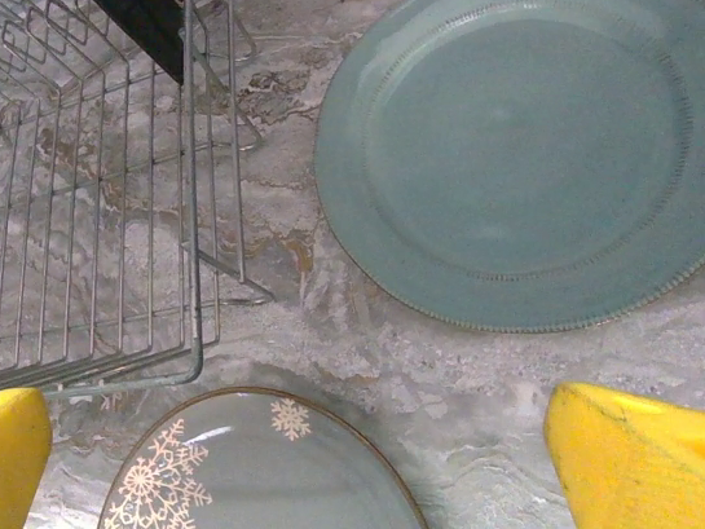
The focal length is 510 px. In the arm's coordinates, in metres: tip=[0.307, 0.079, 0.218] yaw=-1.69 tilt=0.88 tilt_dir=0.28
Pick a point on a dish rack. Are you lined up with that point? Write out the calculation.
Dish rack: pixel (58, 167)
Where the gripper would land if lowered vertically: (463, 403)
Gap right in the image: about -0.321 m
Gap up in the image: about 0.203 m
Image right, in the arm's axes = (cos(yaw), sin(yaw)) = (cos(-1.69), sin(-1.69)) = (-0.119, -0.993)
Image up, in the arm's axes = (-sin(yaw), cos(yaw)) = (0.993, -0.119)
Move = gap right * image right + gap up * image up = -0.321 * (-0.119, -0.993) + 0.203 * (0.993, -0.119) = (0.240, 0.295) m
New position = tip + move = (0.307, 0.079) + (0.240, 0.295) = (0.547, 0.374) m
Distance to move = sqrt(0.240^2 + 0.295^2) = 0.380 m
Lined up (within 0.02 m)? 0.380 >= 0.02, so no
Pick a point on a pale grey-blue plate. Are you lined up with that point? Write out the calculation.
Pale grey-blue plate: pixel (516, 141)
Where the gripper would land if lowered vertically: (463, 403)
Gap right in the image: about 0.048 m
Gap up in the image: about 0.138 m
Image right, in the arm's axes = (cos(yaw), sin(yaw)) = (cos(-1.69), sin(-1.69)) = (-0.119, -0.993)
Image up, in the arm's axes = (-sin(yaw), cos(yaw)) = (0.993, -0.119)
Move = gap right * image right + gap up * image up = 0.048 * (-0.119, -0.993) + 0.138 * (0.993, -0.119) = (0.131, -0.064) m
New position = tip + move = (0.307, 0.079) + (0.131, -0.064) = (0.438, 0.015) m
Distance to move = sqrt(0.131^2 + (-0.064)^2) = 0.146 m
Lined up (within 0.02 m)? 0.146 >= 0.02, so no
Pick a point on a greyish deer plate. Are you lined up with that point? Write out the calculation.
Greyish deer plate: pixel (252, 477)
Where the gripper would land if lowered vertically: (463, 403)
Gap right in the image: about -0.120 m
Gap up in the image: about -0.040 m
Image right, in the arm's axes = (cos(yaw), sin(yaw)) = (cos(-1.69), sin(-1.69)) = (-0.119, -0.993)
Image up, in the arm's axes = (-sin(yaw), cos(yaw)) = (0.993, -0.119)
Move = gap right * image right + gap up * image up = -0.120 * (-0.119, -0.993) + (-0.040) * (0.993, -0.119) = (-0.025, 0.124) m
New position = tip + move = (0.307, 0.079) + (-0.025, 0.124) = (0.282, 0.203) m
Distance to move = sqrt((-0.025)^2 + 0.124^2) = 0.126 m
Lined up (within 0.02 m)? 0.126 >= 0.02, so no
